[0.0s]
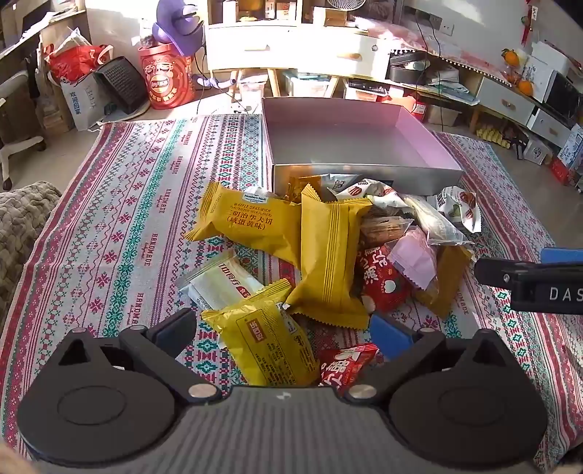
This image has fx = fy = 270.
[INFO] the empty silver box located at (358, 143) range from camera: 38cm
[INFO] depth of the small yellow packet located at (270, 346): 16cm
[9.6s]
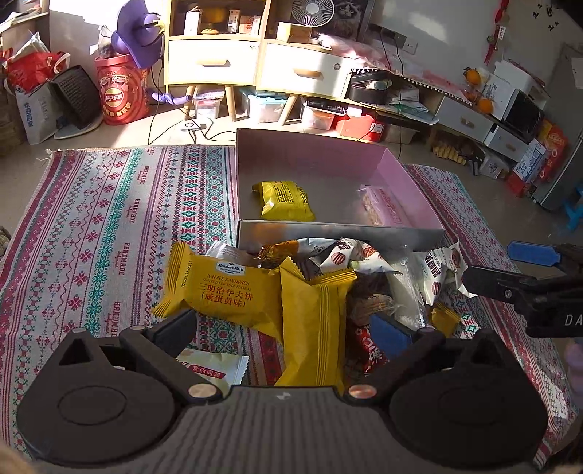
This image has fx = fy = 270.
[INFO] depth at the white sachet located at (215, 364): 19cm
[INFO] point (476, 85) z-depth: 113cm
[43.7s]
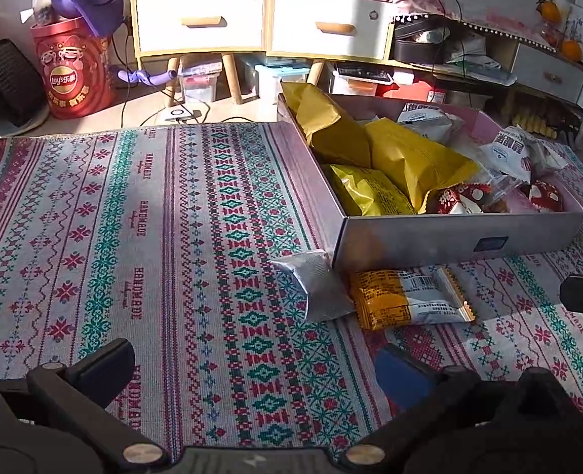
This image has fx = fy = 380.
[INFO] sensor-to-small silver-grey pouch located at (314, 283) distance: 21cm
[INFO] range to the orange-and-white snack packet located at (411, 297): 22cm
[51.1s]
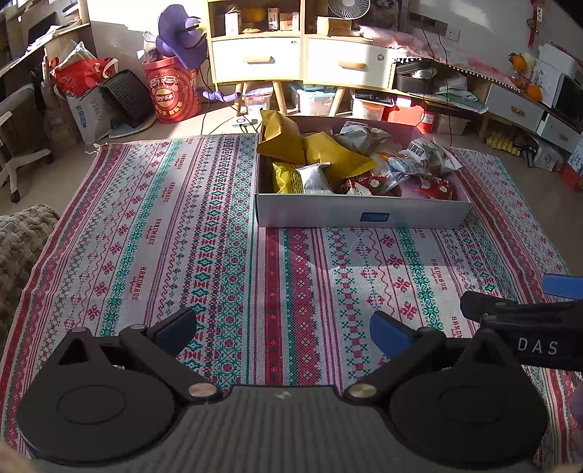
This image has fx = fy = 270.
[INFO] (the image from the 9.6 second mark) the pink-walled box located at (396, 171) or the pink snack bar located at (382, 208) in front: the pink snack bar
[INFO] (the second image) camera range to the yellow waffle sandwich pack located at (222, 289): 21cm
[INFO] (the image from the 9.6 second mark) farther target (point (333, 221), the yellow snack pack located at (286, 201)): point (333, 221)
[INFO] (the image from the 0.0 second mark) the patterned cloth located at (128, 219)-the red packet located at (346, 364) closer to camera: the red packet
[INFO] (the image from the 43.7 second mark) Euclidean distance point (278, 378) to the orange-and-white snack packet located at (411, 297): 9cm
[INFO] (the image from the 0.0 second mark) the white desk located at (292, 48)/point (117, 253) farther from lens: the white desk located at (292, 48)
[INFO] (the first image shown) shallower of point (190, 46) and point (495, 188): point (495, 188)
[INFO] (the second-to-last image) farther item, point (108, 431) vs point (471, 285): point (471, 285)
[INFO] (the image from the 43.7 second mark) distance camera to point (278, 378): 19cm
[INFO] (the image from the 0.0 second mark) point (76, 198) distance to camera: 30cm
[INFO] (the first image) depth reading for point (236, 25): 81cm
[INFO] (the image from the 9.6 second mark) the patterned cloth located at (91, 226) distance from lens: 26cm
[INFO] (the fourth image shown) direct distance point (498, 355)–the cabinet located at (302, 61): 118cm
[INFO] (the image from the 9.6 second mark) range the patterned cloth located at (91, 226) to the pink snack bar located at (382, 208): 36cm
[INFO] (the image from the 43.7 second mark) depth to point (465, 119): 40cm
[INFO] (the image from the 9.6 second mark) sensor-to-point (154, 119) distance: 105cm
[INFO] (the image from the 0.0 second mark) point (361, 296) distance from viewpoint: 21cm
